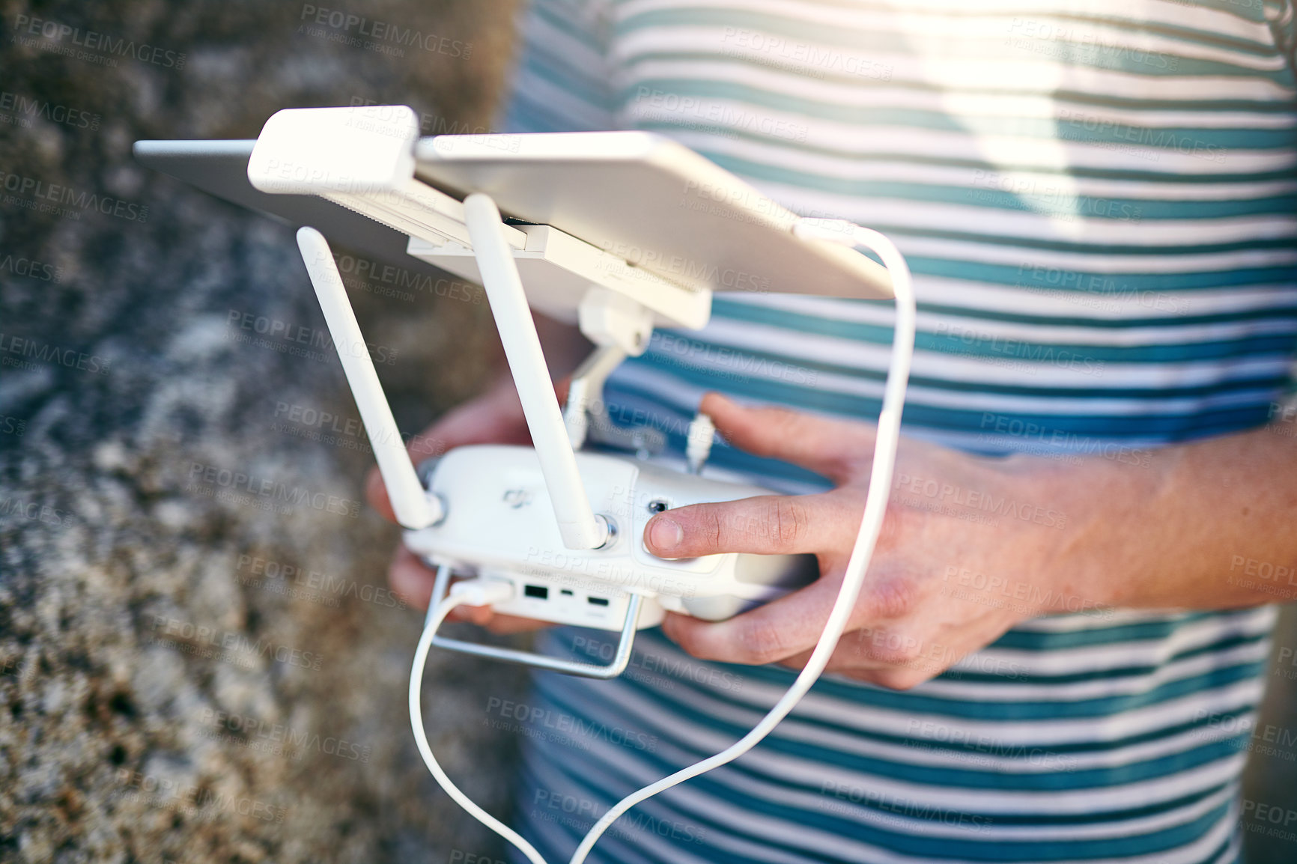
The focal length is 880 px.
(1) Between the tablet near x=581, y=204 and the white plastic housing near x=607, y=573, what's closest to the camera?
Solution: The closer one is the tablet.
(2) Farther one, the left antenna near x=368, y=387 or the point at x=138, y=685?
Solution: The more distant is the point at x=138, y=685.
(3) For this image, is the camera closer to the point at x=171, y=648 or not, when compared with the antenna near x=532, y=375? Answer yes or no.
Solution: No.
